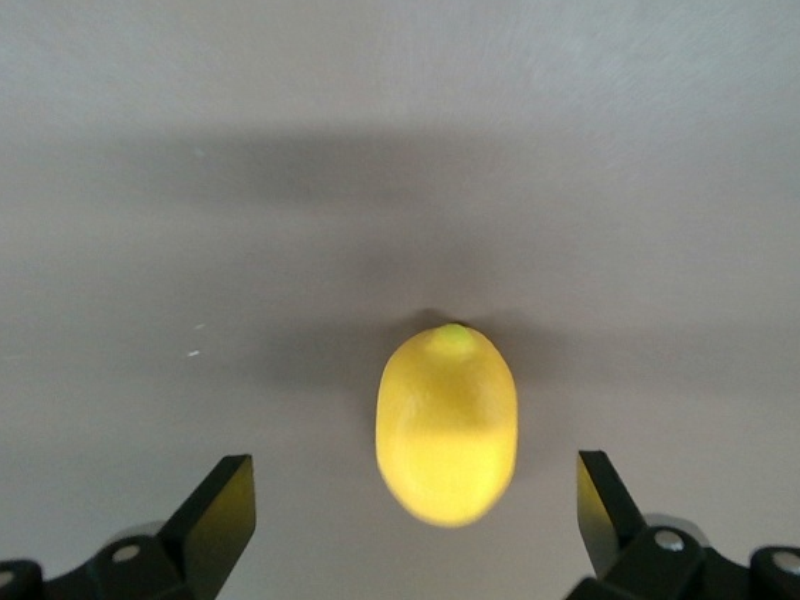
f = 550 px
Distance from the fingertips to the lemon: 4.5 centimetres.
